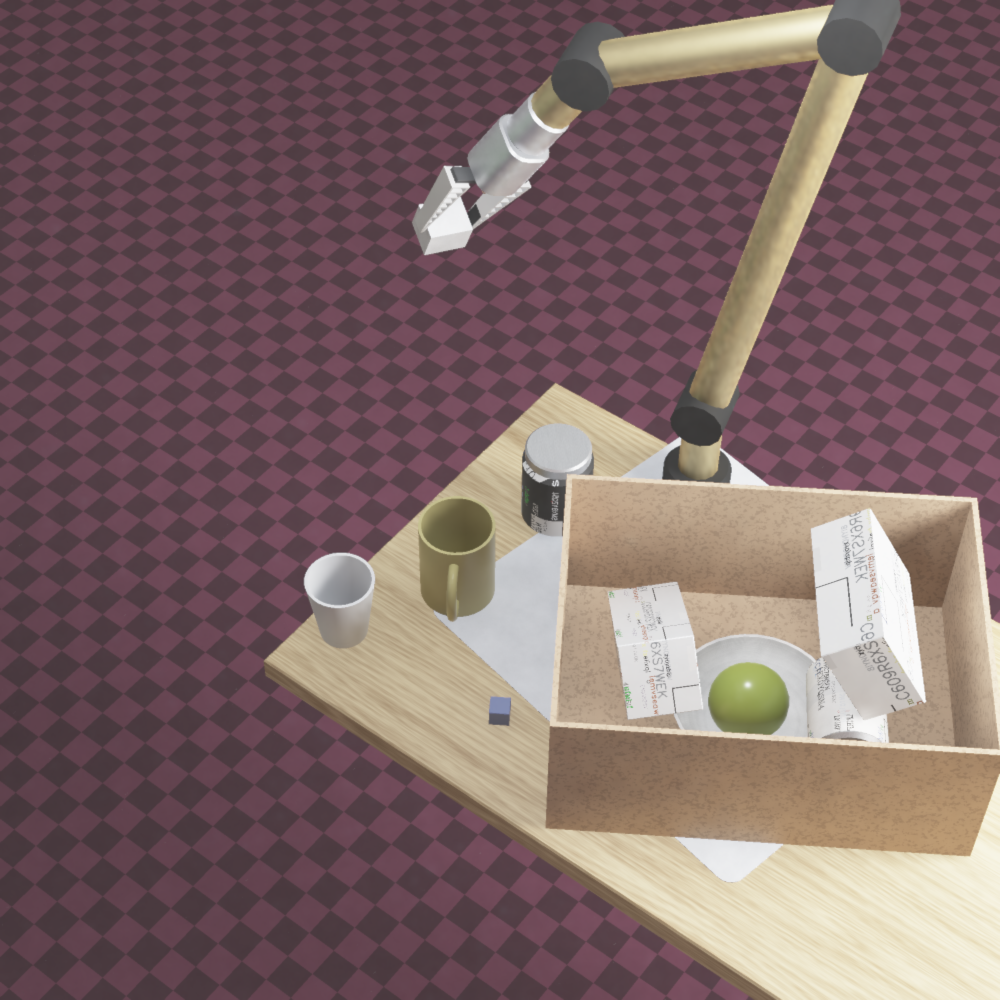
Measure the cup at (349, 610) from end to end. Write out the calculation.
Physical span ≈ 9.5 cm
Edges: (330, 554), (360, 642)
Apparent span = √((360 − 330)² + (642 − 554)²) = 93 px
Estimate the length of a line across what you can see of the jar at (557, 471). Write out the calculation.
Physical span ≈ 12.1 cm
Edges: (555, 536), (559, 424)
Apparent span = √((559 − 555)² + (536 − 424)²) = 112 px
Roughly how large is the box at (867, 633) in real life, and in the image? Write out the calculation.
Physical span ≈ 19.1 cm
Edges: (852, 514), (878, 715)
Apparent span = √((878 − 852)² + (715 − 514)²) = 203 px
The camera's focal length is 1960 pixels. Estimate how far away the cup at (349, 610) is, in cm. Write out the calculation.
Distance = focal length × physical span ÷ apparent span = 1960 × 9.5 ÷ 93 = 200.2 cm
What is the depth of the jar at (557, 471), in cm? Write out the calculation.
Distance = focal length × physical span ÷ apparent span = 1960 × 12.1 ÷ 112 = 211.8 cm
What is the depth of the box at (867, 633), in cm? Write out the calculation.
Distance = focal length × physical span ÷ apparent span = 1960 × 19.1 ÷ 203 = 184.4 cm
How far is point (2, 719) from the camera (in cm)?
285.8
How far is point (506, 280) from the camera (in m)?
3.48
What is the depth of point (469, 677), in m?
1.98
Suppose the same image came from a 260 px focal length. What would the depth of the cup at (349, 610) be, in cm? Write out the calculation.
Distance = focal length × physical span ÷ apparent span = 260 × 9.5 ÷ 93 = 26.6 cm
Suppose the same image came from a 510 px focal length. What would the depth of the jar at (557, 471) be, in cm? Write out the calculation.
Distance = focal length × physical span ÷ apparent span = 510 × 12.1 ÷ 112 = 55.1 cm
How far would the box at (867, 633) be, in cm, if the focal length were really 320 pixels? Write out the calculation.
Distance = focal length × physical span ÷ apparent span = 320 × 19.1 ÷ 203 = 30.1 cm
